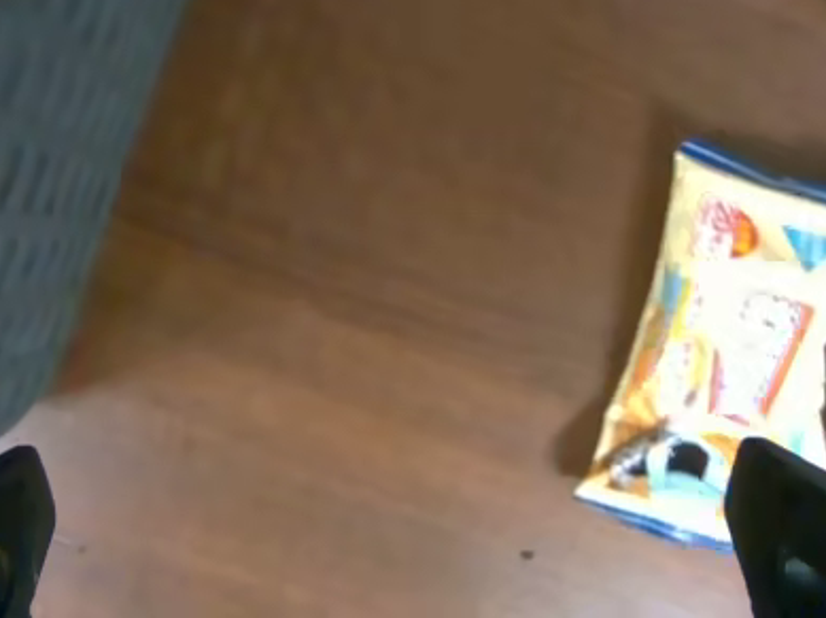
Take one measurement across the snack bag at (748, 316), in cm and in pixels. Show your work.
True size ≈ 21.9 cm
Opposite edges: (671, 538), (796, 183)
Size in pixels = √((796 - 671)² + (538 - 183)²) = 376 px
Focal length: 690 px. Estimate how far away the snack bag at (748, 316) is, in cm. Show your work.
Depth = focal length · true size / size in pixels = 690 · 21.9 / 376 = 40.2 cm
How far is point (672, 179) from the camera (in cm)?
43.5
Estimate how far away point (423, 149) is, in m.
0.43
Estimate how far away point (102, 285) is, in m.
0.42
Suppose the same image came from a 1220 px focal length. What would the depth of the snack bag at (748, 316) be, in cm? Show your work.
Depth = focal length · true size / size in pixels = 1220 · 21.9 / 376 = 71.1 cm
